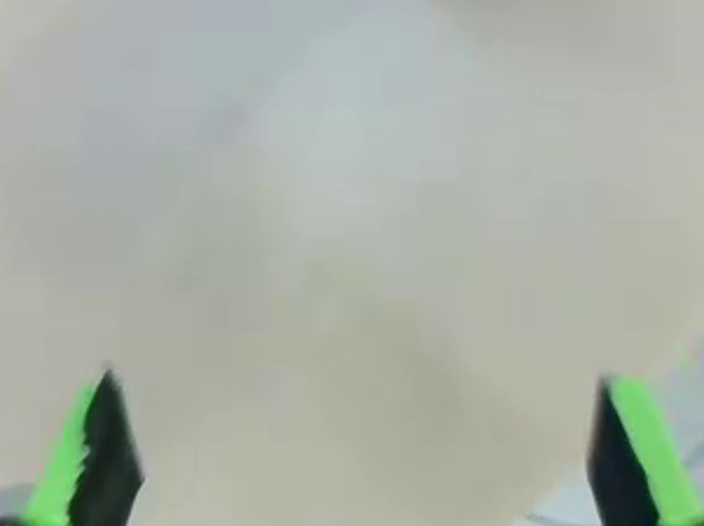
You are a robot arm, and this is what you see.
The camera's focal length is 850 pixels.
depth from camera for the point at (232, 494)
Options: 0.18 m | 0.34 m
0.34 m
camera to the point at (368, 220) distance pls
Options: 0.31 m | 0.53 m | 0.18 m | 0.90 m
0.31 m
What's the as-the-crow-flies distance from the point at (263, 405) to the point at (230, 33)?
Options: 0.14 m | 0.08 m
0.14 m
